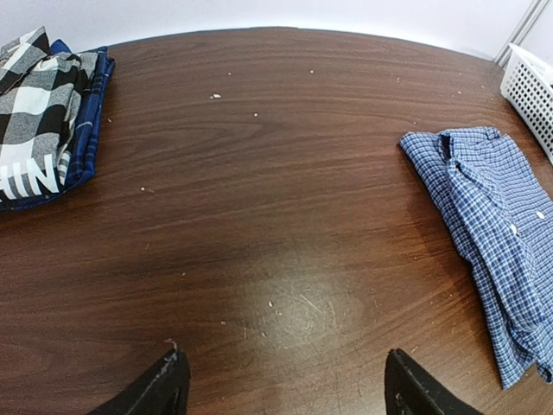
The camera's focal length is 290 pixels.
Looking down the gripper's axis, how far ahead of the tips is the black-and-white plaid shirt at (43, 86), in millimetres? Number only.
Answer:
181
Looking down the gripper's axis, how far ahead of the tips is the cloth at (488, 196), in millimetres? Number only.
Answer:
166
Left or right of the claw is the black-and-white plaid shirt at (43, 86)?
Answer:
left
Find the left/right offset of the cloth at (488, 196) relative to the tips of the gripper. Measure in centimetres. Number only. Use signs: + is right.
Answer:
+20
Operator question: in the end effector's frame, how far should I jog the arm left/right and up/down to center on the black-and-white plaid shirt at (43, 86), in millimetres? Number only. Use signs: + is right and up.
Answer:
(-252, +123)
